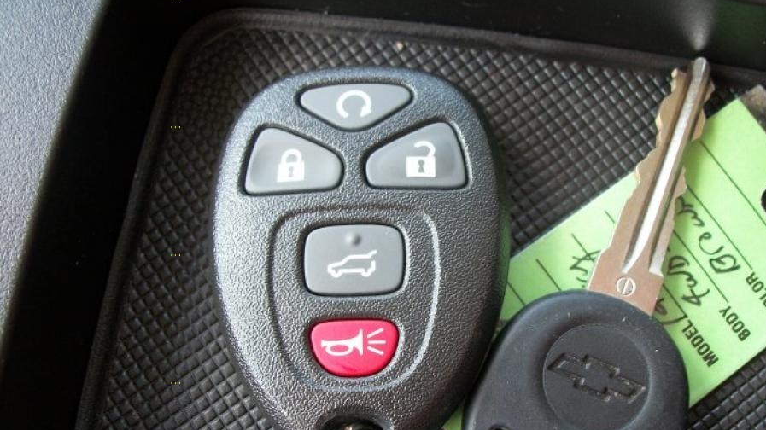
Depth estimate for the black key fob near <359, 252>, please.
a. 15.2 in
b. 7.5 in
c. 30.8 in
b

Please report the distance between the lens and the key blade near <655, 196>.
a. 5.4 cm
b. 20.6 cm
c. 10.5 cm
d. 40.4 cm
b

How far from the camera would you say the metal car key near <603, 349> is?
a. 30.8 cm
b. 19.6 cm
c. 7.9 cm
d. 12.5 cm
b

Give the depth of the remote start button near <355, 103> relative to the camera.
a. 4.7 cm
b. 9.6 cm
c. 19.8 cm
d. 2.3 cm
c

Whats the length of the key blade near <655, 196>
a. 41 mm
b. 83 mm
a

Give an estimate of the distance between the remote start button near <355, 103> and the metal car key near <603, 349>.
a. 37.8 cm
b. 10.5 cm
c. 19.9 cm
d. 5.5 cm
d

